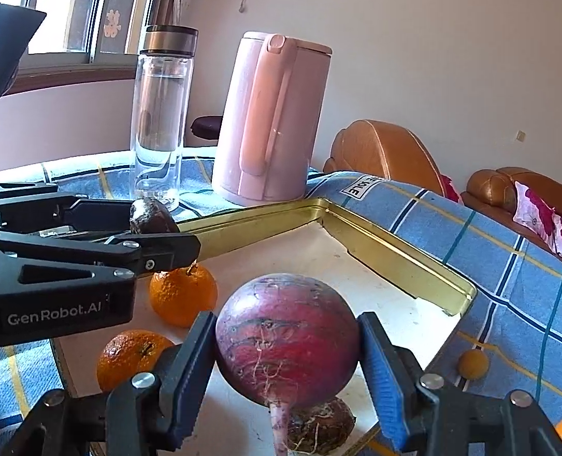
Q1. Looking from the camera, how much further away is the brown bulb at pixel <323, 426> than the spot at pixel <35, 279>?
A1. 1.9 inches

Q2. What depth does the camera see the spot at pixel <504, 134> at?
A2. 84.6 inches

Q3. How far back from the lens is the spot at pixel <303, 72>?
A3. 13.7 inches

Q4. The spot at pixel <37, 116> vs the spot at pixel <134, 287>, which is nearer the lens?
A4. the spot at pixel <134, 287>

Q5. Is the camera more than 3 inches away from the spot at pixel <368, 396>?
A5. yes

